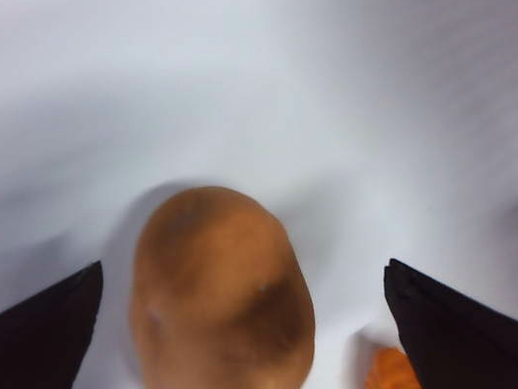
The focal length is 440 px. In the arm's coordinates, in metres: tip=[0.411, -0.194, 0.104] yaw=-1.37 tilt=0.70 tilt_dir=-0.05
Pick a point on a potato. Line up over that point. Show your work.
Potato: at (222, 315)
Going straight down, the gripper lands at: (230, 285)
Error right in the image ≈ -0.002 m
Error up in the image ≈ -0.010 m
Image right, in the arm's axes = (cos(yaw), sin(yaw)) = (cos(-1.37), sin(-1.37)) = (0.199, -0.980)
Image up, in the arm's axes = (-sin(yaw), cos(yaw)) = (0.980, 0.199)
Move = error right × image right + error up × image up = -0.002 × (0.199, -0.980) + (-0.010) × (0.980, 0.199) = (-0.010, 0.000) m
New position = tip + move = (0.411, -0.194) + (-0.010, 0.000) = (0.401, -0.194) m
Length of the move = √((-0.010)² + 0.000²) = 0.010 m
Already lined up (within 0.02 m)? 0.010 < 0.02, so yes
